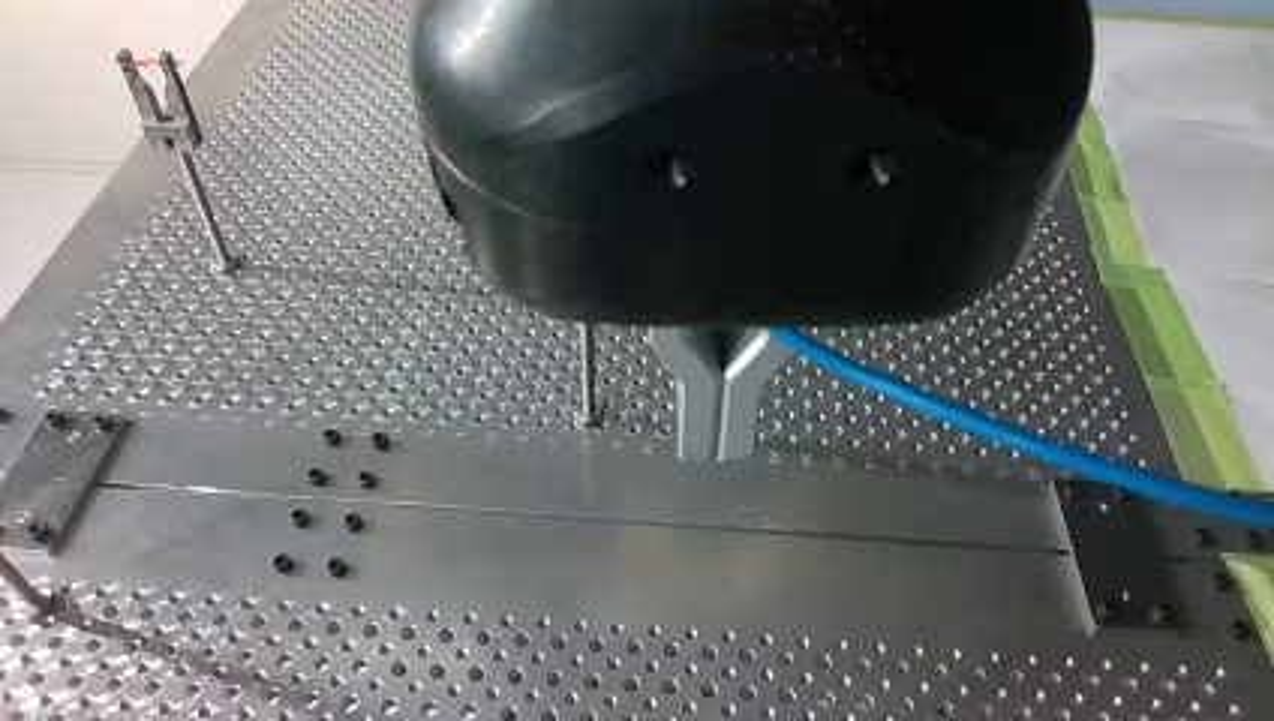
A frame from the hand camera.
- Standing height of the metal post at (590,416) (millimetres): 70
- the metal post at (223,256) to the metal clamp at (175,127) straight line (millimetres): 113
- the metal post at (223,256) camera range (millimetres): 672
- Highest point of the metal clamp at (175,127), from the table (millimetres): 162
